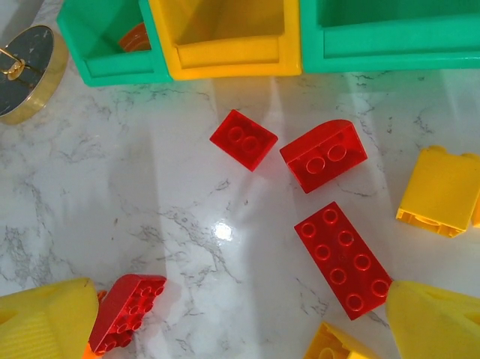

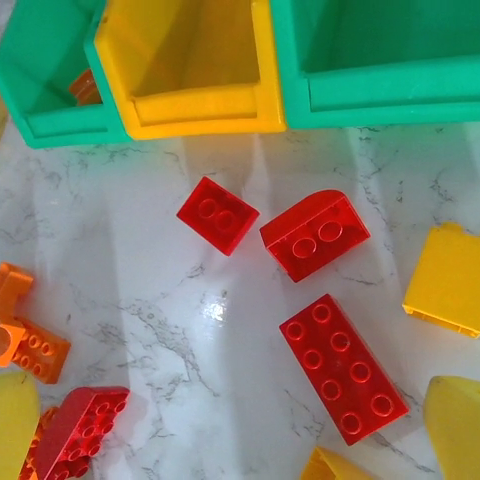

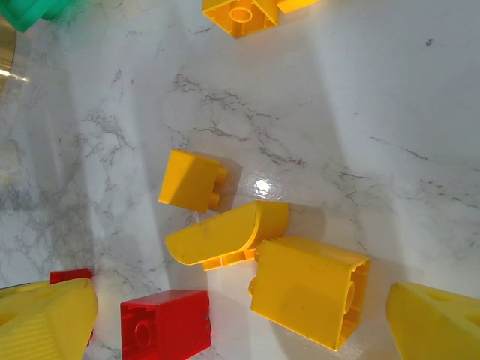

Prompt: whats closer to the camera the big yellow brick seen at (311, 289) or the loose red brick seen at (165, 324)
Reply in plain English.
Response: That's the big yellow brick.

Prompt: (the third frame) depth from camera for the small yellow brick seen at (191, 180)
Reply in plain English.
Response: Roughly 17.0 centimeters.

